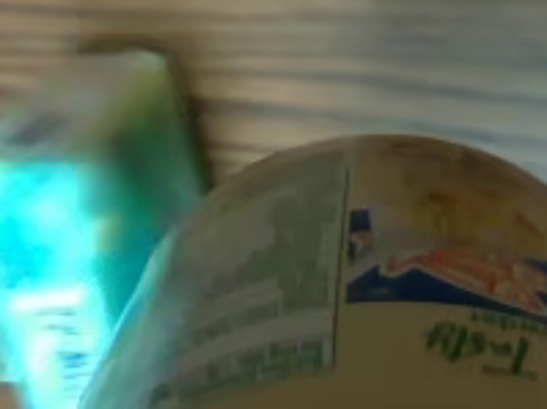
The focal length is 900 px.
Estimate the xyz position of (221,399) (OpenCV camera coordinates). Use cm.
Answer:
(-0.4, 1.6, 7.5)

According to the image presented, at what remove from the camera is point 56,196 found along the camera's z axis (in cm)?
16.5

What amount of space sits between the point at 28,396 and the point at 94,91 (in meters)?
0.064

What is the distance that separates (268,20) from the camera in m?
0.186

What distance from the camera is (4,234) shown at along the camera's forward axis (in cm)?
17.1

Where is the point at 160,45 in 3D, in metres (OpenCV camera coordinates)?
(-0.023, -0.035, 0.199)

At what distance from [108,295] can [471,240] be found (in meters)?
0.103

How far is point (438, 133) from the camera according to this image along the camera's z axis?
0.186 m

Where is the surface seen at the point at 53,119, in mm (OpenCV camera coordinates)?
(-40, -16, 176)

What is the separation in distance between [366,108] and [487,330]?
4.64 inches

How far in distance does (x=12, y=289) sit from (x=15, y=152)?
0.027 m

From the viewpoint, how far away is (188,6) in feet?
0.627

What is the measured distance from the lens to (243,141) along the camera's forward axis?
0.206 metres

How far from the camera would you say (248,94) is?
19.8 centimetres

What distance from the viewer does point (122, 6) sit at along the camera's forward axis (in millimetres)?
197

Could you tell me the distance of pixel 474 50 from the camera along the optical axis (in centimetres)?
17.3

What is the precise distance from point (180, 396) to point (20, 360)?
0.120m

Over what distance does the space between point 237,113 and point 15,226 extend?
0.183 ft
